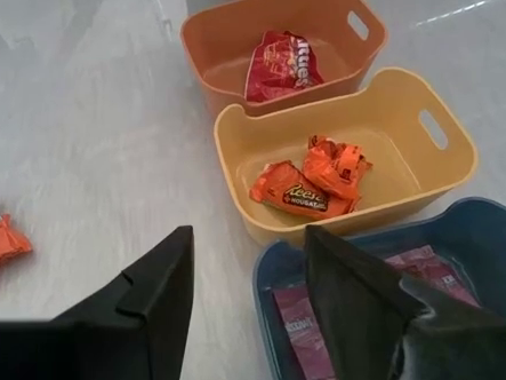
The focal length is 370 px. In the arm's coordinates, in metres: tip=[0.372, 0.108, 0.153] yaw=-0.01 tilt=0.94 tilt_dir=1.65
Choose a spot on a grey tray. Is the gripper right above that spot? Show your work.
Grey tray: pixel (495, 252)
Where the gripper would land: (264, 320)
Gap right in the image ≈ 0.139 m
Gap up in the image ≈ 0.041 m
Image right, in the arm's axes = (cos(yaw), sin(yaw)) = (cos(-0.01), sin(-0.01)) = (1.000, -0.010)
Image up, in the arm's axes = (-sin(yaw), cos(yaw)) = (0.010, 1.000)
Move = gap right × image right + gap up × image up = 0.139 × (1.000, -0.010) + 0.041 × (0.010, 1.000) = (0.139, 0.040) m
Goal = tip + move = (0.372, 0.108) + (0.139, 0.040) = (0.511, 0.148) m
Length of the move = √(0.139² + 0.040²) = 0.145 m
Lined up (within 0.02 m)? 0.145 ≥ 0.02, so no
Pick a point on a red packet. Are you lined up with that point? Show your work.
Red packet: pixel (283, 62)
Where the gripper would land: (264, 320)
Gap right in the image ≈ 0.032 m
Gap up in the image ≈ 0.224 m
Image right, in the arm's axes = (cos(yaw), sin(yaw)) = (cos(-0.01), sin(-0.01)) = (1.000, -0.010)
Image up, in the arm's axes = (-sin(yaw), cos(yaw)) = (0.010, 1.000)
Move = gap right × image right + gap up × image up = 0.032 × (1.000, -0.010) + 0.224 × (0.010, 1.000) = (0.034, 0.224) m
Goal = tip + move = (0.372, 0.108) + (0.034, 0.224) = (0.406, 0.332) m
Length of the move = √(0.034² + 0.224²) = 0.227 m
Lined up (within 0.02 m)? 0.227 ≥ 0.02, so no
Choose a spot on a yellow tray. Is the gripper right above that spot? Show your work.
Yellow tray: pixel (426, 126)
Where the gripper would land: (264, 320)
Gap right in the image ≈ 0.124 m
Gap up in the image ≈ 0.133 m
Image right, in the arm's axes = (cos(yaw), sin(yaw)) = (cos(-0.01), sin(-0.01)) = (1.000, -0.010)
Image up, in the arm's axes = (-sin(yaw), cos(yaw)) = (0.010, 1.000)
Move = gap right × image right + gap up × image up = 0.124 × (1.000, -0.010) + 0.133 × (0.010, 1.000) = (0.125, 0.132) m
Goal = tip + move = (0.372, 0.108) + (0.125, 0.132) = (0.497, 0.240) m
Length of the move = √(0.125² + 0.132²) = 0.182 m
Lined up (within 0.02 m)? 0.182 ≥ 0.02, so no
